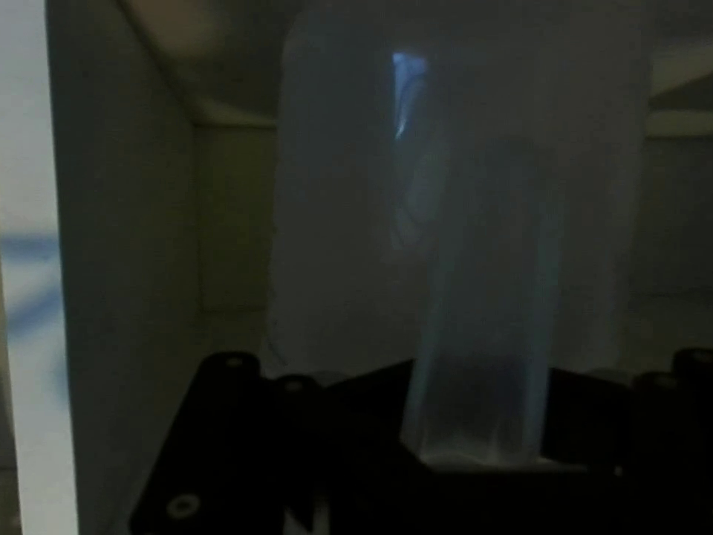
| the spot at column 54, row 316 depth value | 14 centimetres. |
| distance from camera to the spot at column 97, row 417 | 16 centimetres. |
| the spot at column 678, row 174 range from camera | 58 centimetres. |
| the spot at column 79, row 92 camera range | 16 centimetres. |
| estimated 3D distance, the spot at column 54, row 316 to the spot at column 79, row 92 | 7 centimetres. |
